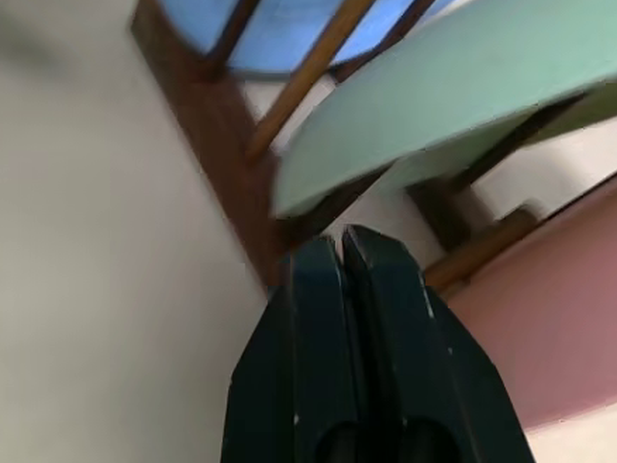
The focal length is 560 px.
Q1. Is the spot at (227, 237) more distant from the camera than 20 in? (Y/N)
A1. N

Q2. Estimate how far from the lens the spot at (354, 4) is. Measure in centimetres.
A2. 15.9 cm

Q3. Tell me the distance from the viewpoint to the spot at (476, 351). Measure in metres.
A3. 0.068 m

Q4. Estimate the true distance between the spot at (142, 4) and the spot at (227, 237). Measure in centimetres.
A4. 10.0 cm

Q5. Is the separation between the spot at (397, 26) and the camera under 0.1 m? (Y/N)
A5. N

